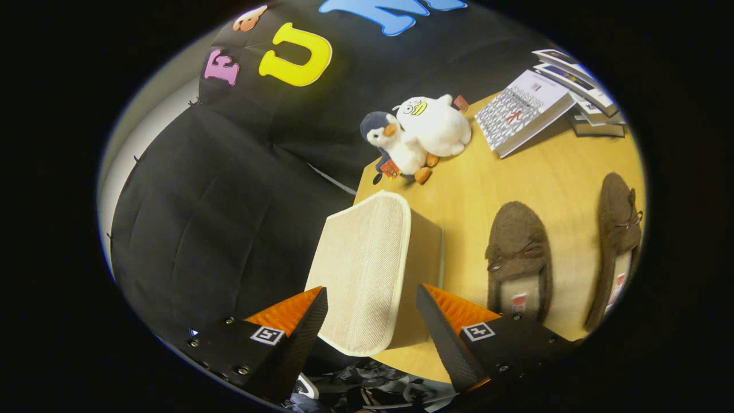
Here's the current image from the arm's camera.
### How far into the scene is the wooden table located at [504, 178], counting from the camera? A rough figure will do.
~11 in

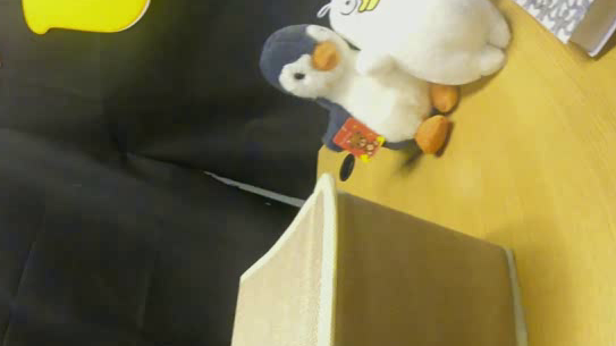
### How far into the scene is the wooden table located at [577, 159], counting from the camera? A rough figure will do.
~9 in

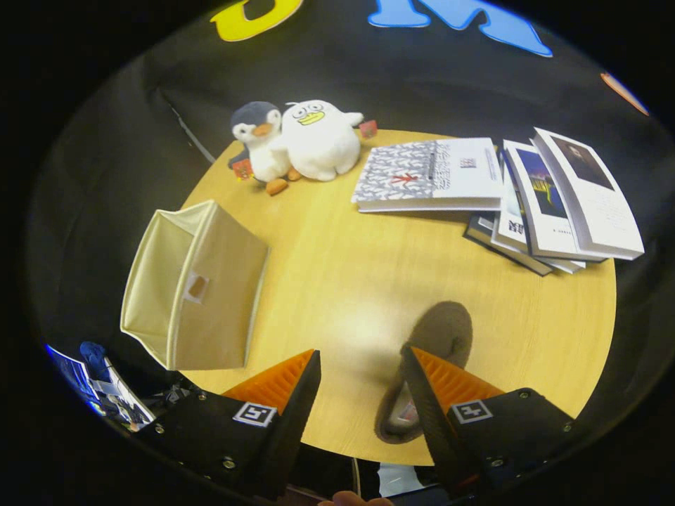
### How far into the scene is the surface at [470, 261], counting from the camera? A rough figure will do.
~12 in

